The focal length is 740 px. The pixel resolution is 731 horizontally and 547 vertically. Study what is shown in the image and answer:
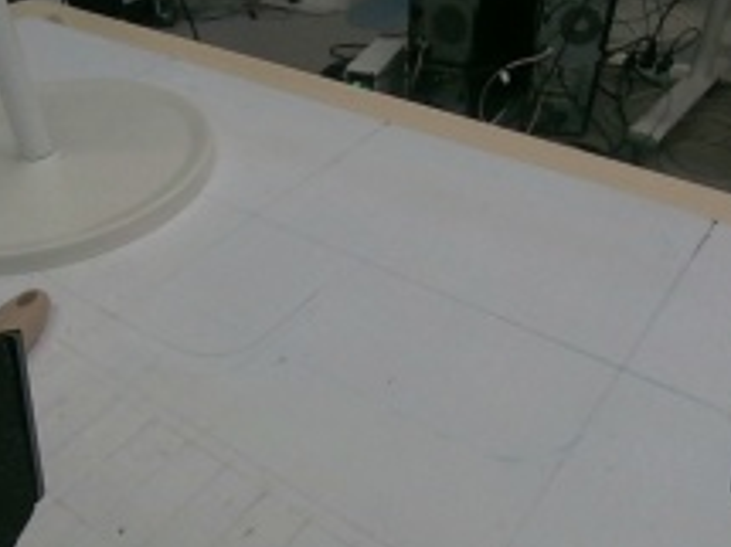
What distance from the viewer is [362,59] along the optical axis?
73.36 inches

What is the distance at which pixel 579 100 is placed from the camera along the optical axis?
181.1cm

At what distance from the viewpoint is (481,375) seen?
30.8 cm

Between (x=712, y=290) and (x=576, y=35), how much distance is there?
4.916 feet

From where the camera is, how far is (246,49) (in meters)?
2.388

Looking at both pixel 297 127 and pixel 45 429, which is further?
pixel 297 127

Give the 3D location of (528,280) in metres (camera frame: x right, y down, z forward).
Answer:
(0.076, 0.004, 0.358)

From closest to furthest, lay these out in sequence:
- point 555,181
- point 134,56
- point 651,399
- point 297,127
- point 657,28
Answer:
point 651,399, point 555,181, point 297,127, point 134,56, point 657,28

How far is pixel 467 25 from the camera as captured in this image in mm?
1687

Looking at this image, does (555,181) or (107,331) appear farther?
(555,181)

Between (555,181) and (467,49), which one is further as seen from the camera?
(467,49)

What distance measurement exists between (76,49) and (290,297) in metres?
0.379

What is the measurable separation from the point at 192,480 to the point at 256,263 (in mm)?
132

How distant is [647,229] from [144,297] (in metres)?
0.255

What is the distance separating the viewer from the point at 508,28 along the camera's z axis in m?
1.821

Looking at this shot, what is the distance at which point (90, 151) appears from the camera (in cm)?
43.8

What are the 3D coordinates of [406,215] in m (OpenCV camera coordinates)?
(0.021, -0.030, 0.402)

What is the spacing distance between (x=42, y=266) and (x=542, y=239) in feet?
0.831

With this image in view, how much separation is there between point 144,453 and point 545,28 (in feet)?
5.394

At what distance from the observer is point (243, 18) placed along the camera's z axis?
102.72 inches

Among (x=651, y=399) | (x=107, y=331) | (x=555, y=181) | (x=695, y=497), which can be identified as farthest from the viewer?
(x=555, y=181)

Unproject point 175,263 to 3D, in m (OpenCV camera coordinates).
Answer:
(-0.096, -0.005, 0.367)

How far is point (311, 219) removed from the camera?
39.8 centimetres
